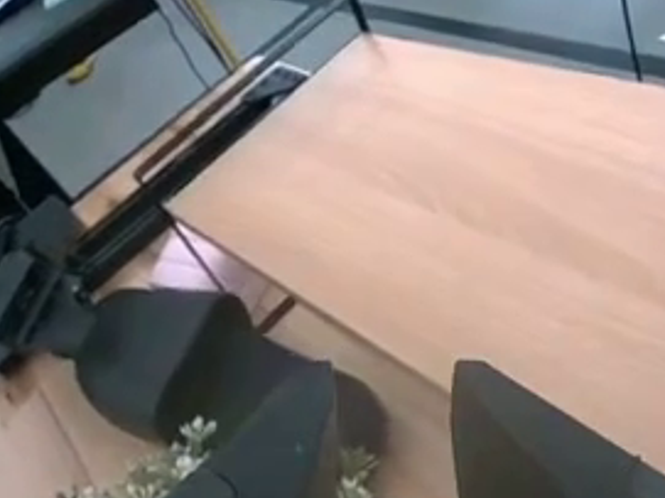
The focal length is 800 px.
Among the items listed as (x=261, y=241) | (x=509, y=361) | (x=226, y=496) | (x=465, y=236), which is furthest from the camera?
(x=261, y=241)

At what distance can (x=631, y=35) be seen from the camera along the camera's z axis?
82.71 inches

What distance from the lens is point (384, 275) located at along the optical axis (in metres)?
0.398

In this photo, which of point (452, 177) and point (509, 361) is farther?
point (452, 177)

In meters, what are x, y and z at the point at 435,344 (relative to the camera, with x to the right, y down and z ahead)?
(0.046, 0.042, 0.351)

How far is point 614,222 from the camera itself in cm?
35.3

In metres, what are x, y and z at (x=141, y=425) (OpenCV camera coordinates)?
(-0.129, 0.119, 0.534)

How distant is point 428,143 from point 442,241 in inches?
3.42

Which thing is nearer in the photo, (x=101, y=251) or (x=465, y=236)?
(x=465, y=236)

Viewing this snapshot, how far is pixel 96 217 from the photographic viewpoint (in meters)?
0.883

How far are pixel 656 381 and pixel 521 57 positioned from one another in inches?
82.97

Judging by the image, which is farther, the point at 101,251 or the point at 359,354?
the point at 101,251

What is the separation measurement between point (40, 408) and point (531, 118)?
0.497 meters

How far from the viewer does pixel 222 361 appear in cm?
55.7

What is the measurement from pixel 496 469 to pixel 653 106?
35.3 cm

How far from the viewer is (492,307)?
1.153 feet

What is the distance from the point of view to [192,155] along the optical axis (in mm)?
874

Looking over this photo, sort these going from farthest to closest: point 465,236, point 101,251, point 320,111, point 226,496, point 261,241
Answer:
point 101,251 > point 320,111 > point 261,241 > point 465,236 > point 226,496

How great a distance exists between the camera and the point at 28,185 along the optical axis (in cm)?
153.6

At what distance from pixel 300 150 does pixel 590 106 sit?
0.186 meters

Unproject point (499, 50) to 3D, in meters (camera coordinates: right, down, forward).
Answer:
(0.492, -0.585, 2.335)

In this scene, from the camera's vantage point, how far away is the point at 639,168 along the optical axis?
0.371 metres

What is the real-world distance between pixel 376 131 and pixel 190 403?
221 millimetres
